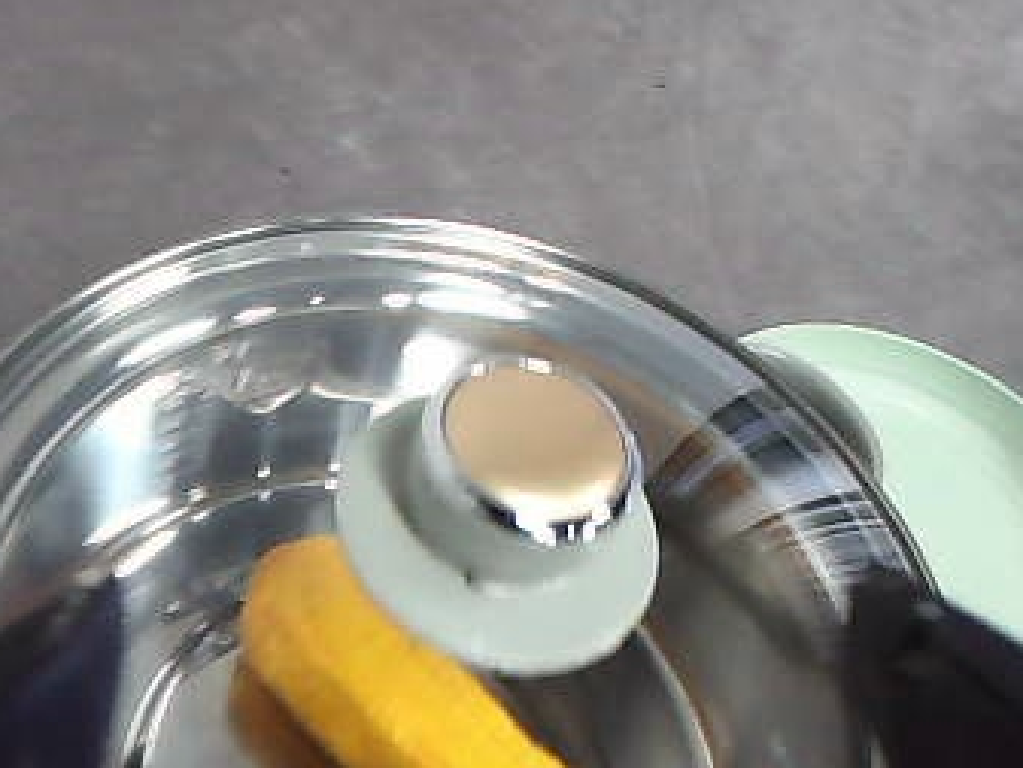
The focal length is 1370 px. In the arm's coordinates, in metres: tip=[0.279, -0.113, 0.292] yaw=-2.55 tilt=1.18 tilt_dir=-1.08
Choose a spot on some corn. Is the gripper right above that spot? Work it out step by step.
Corn: pixel (441, 751)
Where the gripper would land: below the image
Offset right in the image ≈ 0.032 m
Offset up in the image ≈ 0.091 m
Image right, in the arm's axes = (cos(yaw), sin(yaw)) = (cos(-2.55), sin(-2.55)) = (-0.830, -0.558)
Image up, in the arm's axes = (-sin(yaw), cos(yaw)) = (0.558, -0.830)
Move = offset right * image right + offset up * image up = 0.032 * (-0.830, -0.558) + 0.091 * (0.558, -0.830) = (0.024, -0.093) m
Target = tip + move = (0.279, -0.113) + (0.024, -0.093) = (0.303, -0.206) m
Length of the move = sqrt(0.024^2 + (-0.093)^2) = 0.096 m
Lined up (within 0.02 m)? 0.096 >= 0.02, so no
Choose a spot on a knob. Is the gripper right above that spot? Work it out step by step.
Knob: pixel (505, 517)
Where the gripper would land: below the image
Offset right in the image ≈ 0.025 m
Offset up in the image ≈ 0.087 m
Image right, in the arm's axes = (cos(yaw), sin(yaw)) = (cos(-2.55), sin(-2.55)) = (-0.830, -0.558)
Image up, in the arm's axes = (-sin(yaw), cos(yaw)) = (0.558, -0.830)
Move = offset right * image right + offset up * image up = 0.025 * (-0.830, -0.558) + 0.087 * (0.558, -0.830) = (0.028, -0.086) m
Target = tip + move = (0.279, -0.113) + (0.028, -0.086) = (0.307, -0.199) m
Length of the move = sqrt(0.028^2 + (-0.086)^2) = 0.090 m
Lined up (within 0.02 m)? 0.090 >= 0.02, so no
